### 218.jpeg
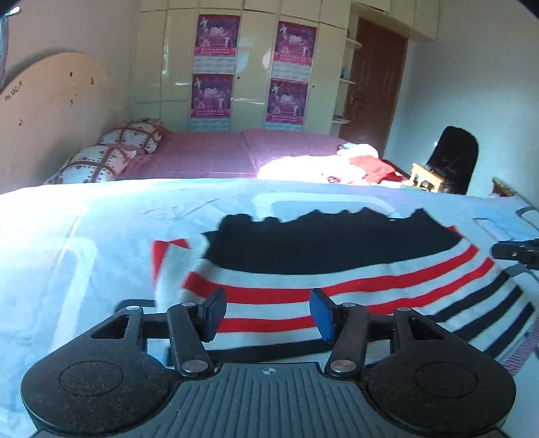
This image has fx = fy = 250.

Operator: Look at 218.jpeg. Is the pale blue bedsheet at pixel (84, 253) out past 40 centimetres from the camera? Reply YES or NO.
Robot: NO
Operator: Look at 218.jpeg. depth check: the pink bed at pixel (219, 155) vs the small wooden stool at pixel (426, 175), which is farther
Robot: The small wooden stool
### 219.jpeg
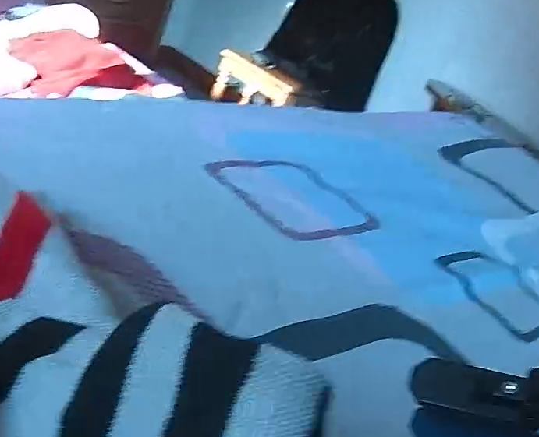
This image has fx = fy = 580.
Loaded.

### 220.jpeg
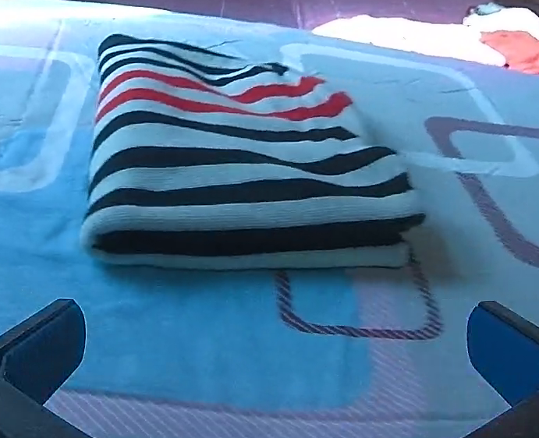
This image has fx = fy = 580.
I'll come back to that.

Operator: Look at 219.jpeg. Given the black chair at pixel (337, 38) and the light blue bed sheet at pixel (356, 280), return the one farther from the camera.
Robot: The black chair
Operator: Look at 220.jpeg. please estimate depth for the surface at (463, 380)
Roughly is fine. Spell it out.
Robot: Thirty-four centimetres
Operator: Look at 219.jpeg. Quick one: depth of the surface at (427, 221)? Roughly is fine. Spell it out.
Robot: Fifty-five centimetres
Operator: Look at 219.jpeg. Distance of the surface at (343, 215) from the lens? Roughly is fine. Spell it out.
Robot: Forty-eight centimetres
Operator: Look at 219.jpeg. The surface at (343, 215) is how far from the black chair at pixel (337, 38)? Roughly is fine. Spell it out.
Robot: Two hundred thirty-four centimetres
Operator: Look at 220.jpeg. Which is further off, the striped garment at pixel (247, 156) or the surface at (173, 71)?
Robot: The surface at (173, 71)
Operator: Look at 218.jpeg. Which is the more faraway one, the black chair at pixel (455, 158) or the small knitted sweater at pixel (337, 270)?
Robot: The black chair
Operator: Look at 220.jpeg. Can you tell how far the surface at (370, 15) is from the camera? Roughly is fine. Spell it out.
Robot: One hundred sixty-six centimetres
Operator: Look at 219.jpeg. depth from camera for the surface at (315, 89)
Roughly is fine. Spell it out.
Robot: Two hundred seventy-one centimetres
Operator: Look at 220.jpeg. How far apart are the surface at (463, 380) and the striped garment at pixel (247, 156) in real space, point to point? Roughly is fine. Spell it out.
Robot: Twenty-one centimetres
